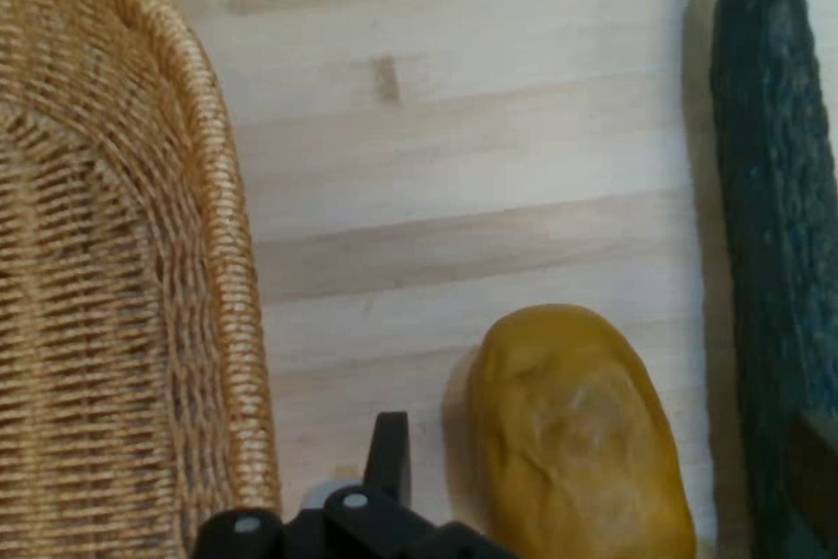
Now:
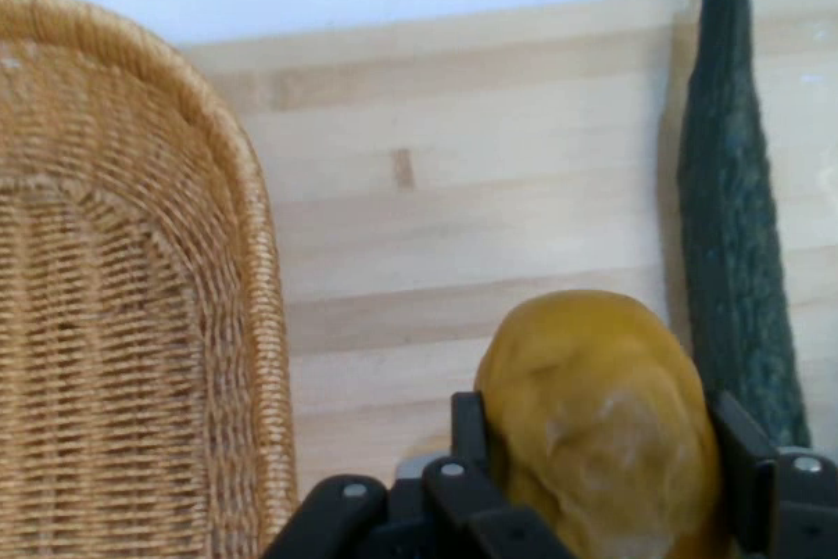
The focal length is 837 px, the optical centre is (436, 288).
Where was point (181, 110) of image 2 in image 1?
[118, 11]
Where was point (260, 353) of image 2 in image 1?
[225, 305]
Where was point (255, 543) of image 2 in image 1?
hidden
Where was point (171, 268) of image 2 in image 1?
[119, 203]
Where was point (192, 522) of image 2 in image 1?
[156, 500]
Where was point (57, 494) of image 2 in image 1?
out of view
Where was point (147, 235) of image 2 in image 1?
[89, 164]
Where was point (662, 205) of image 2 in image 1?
[690, 117]
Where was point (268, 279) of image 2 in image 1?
[231, 214]
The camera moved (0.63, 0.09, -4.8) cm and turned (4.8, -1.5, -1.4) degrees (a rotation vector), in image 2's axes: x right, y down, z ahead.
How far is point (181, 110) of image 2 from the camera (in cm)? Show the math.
Match in image 1: (118, 11)
Lens distortion: small
Without the rotation = (118, 11) rotated by (-4.8, 1.5, 1.4) degrees = (156, 82)
Disparity in y = 82 - 110 = -28 px
Pixels from centre = 82 - 288 = -206 px
Depth = (focal length × move down - pixels from centre × move ahead) / disparity = (837 × 0.09 - (-206) × (-4.8)) / (-28) = (75.33 - 988.8) / (-28) = -913.47 / (-28) = 32.6 cm
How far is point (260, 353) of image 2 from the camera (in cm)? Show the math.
Match in image 1: (225, 305)
Lens distortion: small
Without the rotation = (225, 305) rotated by (-4.8, 1.5, 1.4) degrees = (246, 370)
Disparity in y = 370 - 353 = 17 px
Pixels from centre = 370 - 288 = 82 px
Depth = (focal length × move down - pixels from centre × move ahead) / disparity = (837 × 0.09 - 82 × (-4.8)) / 17 = (75.33 - (-393.6)) / 17 = 468.93 / 17 = 27.6 cm
